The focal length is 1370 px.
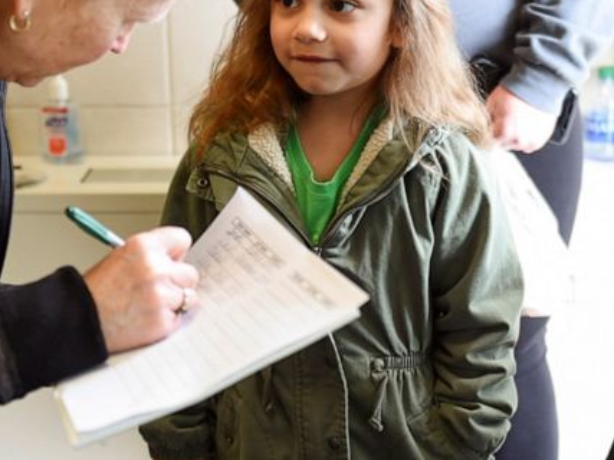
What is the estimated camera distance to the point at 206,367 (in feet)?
3.61

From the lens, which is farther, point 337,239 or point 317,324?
point 337,239

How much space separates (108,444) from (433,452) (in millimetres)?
1049

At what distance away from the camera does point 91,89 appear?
8.78 feet

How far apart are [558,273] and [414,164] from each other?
39 centimetres

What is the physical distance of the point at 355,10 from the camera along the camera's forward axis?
1624 mm

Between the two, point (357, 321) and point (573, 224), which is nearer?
point (357, 321)

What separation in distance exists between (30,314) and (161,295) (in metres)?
0.11

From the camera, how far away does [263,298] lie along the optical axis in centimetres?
119

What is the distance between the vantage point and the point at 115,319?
1.09m

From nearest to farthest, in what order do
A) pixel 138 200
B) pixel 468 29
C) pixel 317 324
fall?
pixel 317 324 < pixel 468 29 < pixel 138 200

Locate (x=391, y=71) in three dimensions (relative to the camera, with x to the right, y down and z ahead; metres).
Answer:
(0.10, -0.19, 1.66)

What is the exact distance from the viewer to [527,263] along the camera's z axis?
1833 mm

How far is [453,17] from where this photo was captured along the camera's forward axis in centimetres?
188

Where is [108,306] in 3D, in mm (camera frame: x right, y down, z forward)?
(-158, 61, 1093)

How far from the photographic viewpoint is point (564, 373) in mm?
2382

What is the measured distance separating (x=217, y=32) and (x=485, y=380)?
1216 millimetres

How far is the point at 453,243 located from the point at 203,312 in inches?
20.3

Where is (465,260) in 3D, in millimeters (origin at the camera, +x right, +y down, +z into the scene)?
(187, 37, 1623)

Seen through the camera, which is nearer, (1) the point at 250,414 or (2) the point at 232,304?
(2) the point at 232,304

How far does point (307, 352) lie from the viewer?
1588mm

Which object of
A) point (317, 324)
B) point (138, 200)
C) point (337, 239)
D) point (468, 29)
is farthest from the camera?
point (138, 200)

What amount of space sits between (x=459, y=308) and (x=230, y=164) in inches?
12.5
